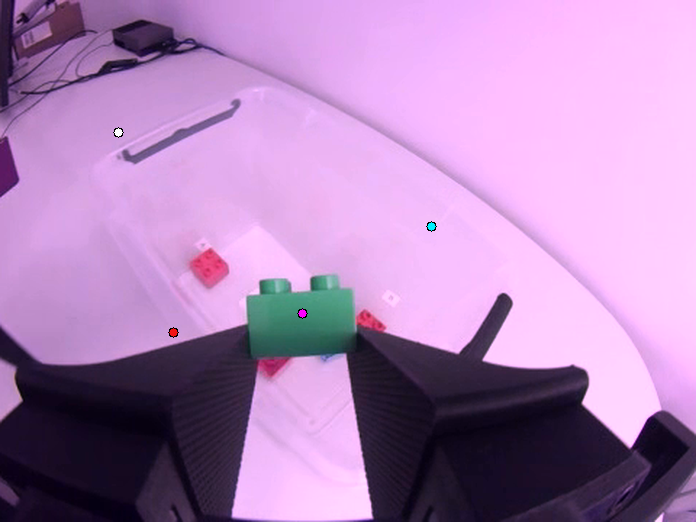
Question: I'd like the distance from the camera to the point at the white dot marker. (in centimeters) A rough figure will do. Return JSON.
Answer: {"answer_cm": 46}

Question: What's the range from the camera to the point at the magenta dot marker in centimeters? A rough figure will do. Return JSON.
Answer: {"answer_cm": 10}

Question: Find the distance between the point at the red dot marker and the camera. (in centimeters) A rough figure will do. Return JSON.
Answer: {"answer_cm": 31}

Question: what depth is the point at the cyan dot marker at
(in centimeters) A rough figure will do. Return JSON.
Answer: {"answer_cm": 24}

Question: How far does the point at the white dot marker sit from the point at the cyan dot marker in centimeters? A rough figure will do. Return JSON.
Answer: {"answer_cm": 56}

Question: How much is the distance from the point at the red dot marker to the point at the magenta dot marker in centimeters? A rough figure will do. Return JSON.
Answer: {"answer_cm": 27}

